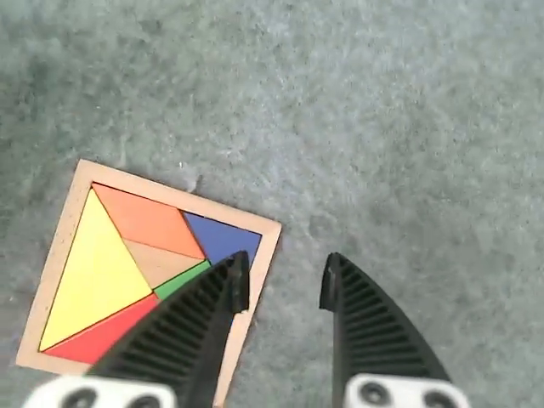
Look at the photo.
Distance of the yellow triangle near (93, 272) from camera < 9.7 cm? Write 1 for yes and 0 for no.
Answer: 0
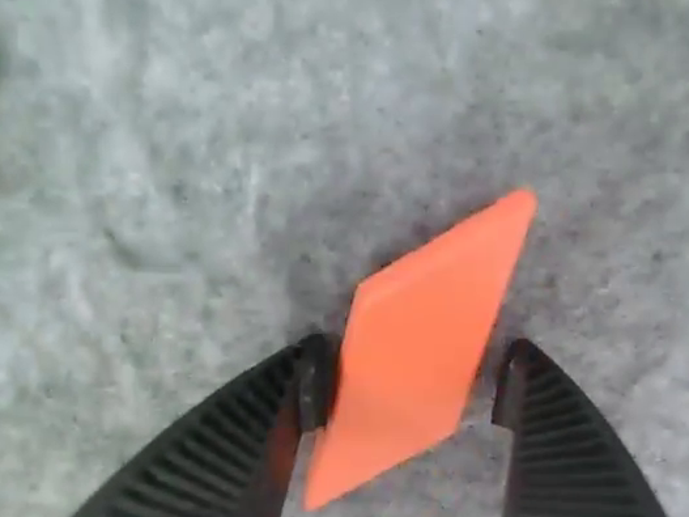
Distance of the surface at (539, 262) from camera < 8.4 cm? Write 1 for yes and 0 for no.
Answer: 0
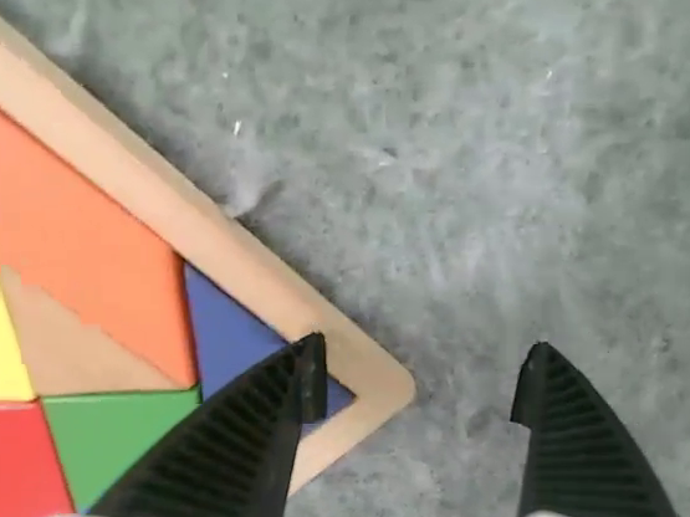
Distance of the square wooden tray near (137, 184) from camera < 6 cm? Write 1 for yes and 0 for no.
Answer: 0
